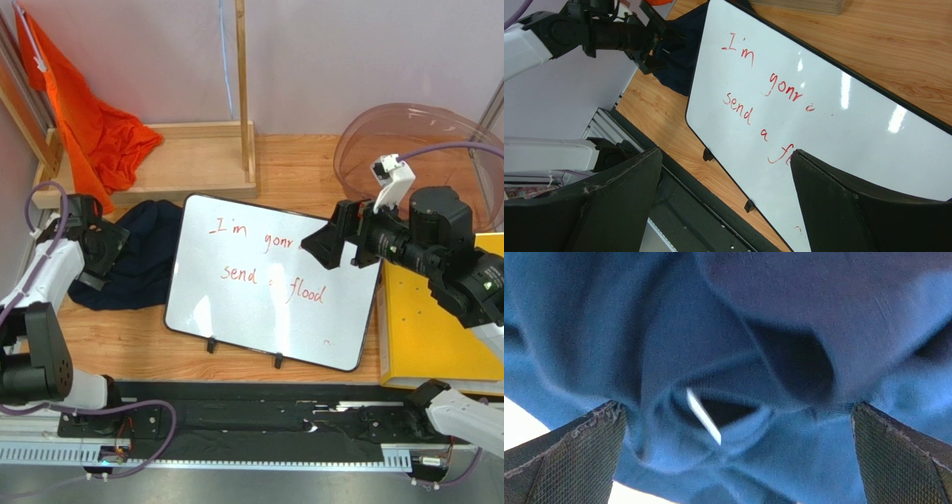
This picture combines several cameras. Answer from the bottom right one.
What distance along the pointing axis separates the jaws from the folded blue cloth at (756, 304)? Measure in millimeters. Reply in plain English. The approach depth from the fingertips to the folded blue cloth at (756, 304) is about 18 millimeters.
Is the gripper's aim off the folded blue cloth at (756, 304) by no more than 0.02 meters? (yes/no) No.
